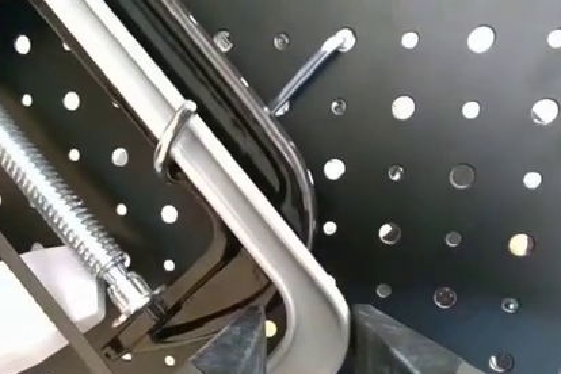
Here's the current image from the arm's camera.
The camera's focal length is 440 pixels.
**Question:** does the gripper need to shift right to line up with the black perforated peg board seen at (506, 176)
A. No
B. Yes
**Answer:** B

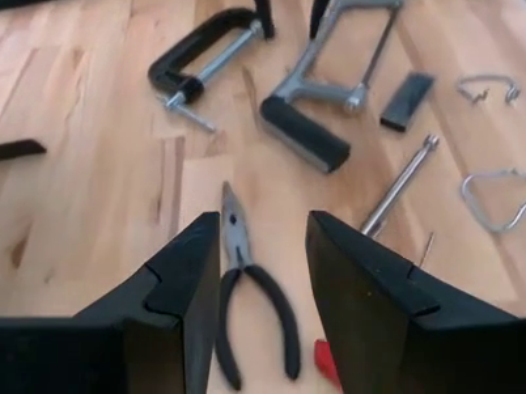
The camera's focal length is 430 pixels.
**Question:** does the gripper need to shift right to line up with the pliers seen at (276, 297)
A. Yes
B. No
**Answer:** A

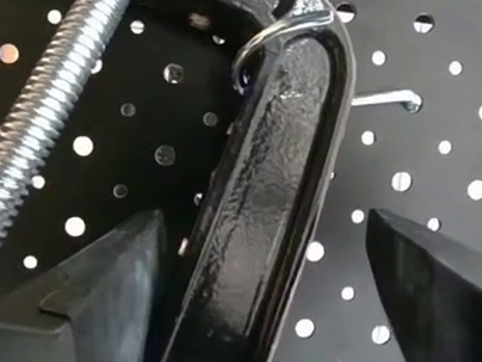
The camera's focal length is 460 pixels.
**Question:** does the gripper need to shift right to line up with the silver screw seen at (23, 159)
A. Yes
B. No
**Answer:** B

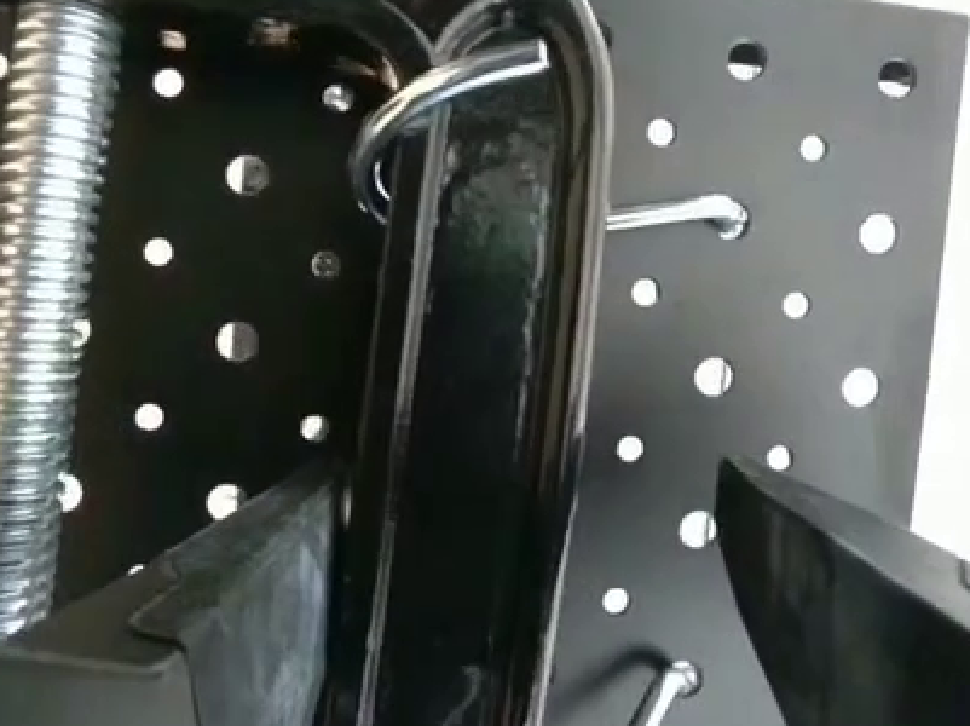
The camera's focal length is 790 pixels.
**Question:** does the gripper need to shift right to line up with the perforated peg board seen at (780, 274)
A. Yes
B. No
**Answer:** A

